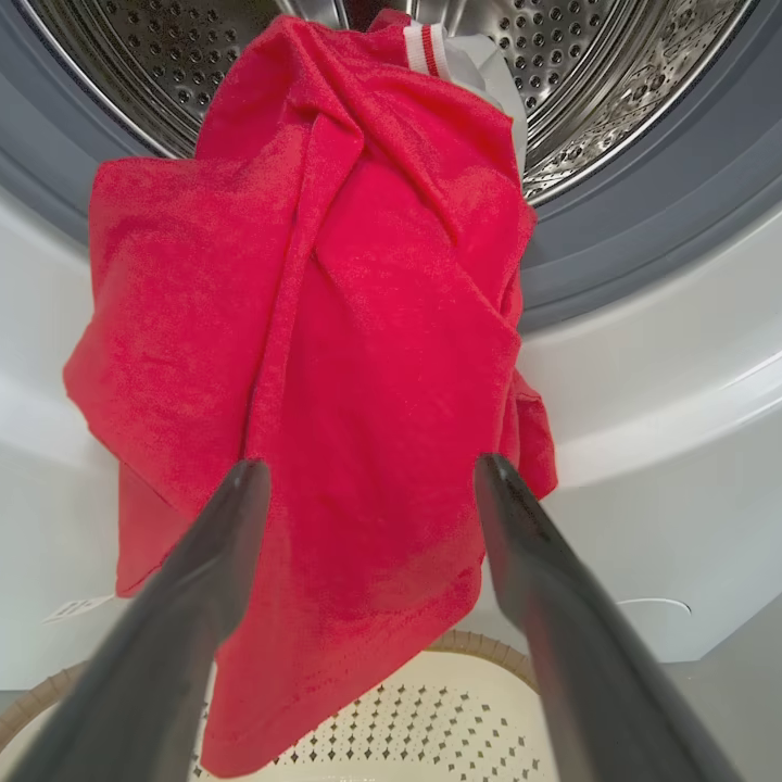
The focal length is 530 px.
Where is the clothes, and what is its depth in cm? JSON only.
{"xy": [344, 327], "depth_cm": 15.5}
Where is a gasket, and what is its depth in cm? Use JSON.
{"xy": [670, 217], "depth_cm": 16.8}
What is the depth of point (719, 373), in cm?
20.5
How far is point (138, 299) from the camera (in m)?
0.15
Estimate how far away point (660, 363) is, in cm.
20.4
